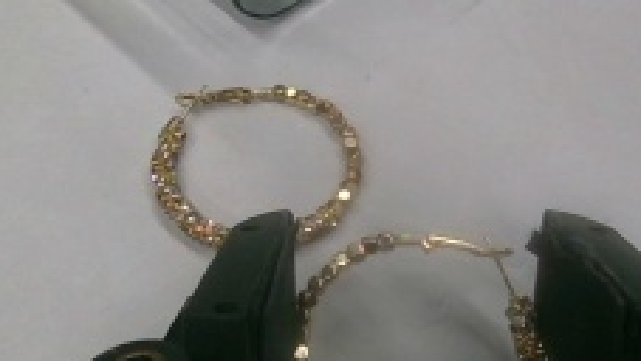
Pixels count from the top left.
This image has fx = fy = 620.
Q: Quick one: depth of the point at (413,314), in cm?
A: 11.5
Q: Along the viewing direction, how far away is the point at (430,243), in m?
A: 0.123
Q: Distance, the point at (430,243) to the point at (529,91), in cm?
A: 4.9
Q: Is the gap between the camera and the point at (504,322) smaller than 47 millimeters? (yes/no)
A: no
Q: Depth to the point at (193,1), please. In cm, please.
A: 16.3
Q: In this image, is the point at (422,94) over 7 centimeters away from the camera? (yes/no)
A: yes
